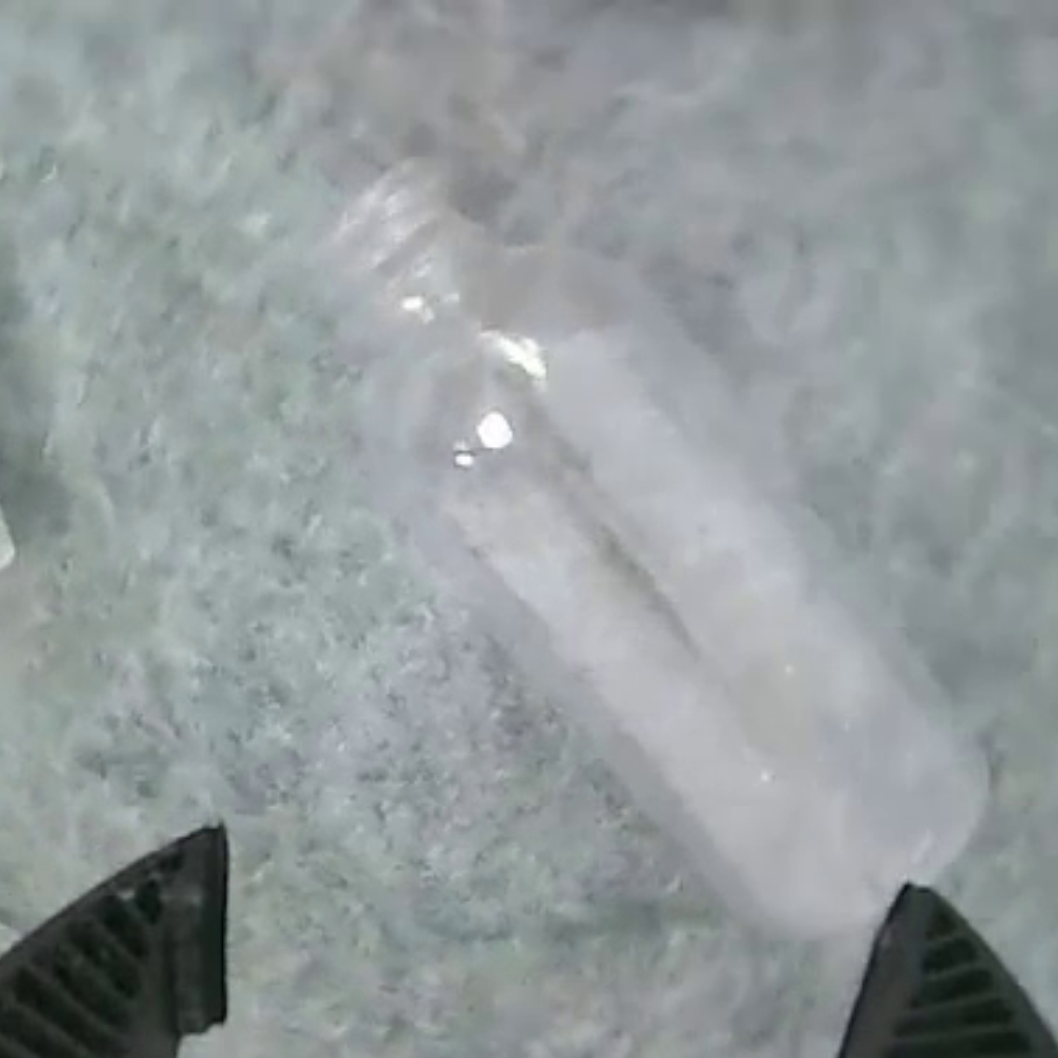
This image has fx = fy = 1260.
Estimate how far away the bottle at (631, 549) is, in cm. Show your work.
Actual span ≈ 4.5 cm
Opposite edges: (510, 650), (747, 453)
Span in the image = sqrt((747 - 510)^2 + (650 - 453)^2) = 308 px
Distance from the camera = focal length * actual span / span in the image = 1260 * 4.5 / 308 = 18.4 cm
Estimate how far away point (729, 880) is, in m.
0.210
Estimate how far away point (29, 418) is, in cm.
17.6
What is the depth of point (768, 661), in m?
0.196
